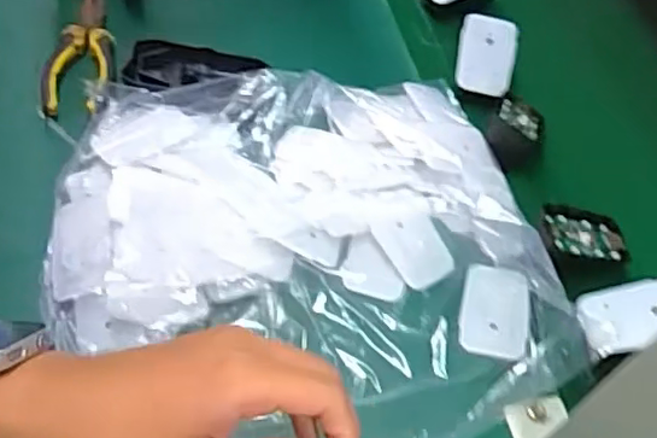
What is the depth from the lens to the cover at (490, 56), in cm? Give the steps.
Opposite edges: (493, 17), (479, 97)
Physical size across the view ≈ 6.7 cm
Size in pixels = √((493 - 479)² + (97 - 17)²) = 81 px
Focal length ≈ 710 px
Distance = focal length · physical size / size in pixels = 710 · 6.7 / 81 = 58.7 cm
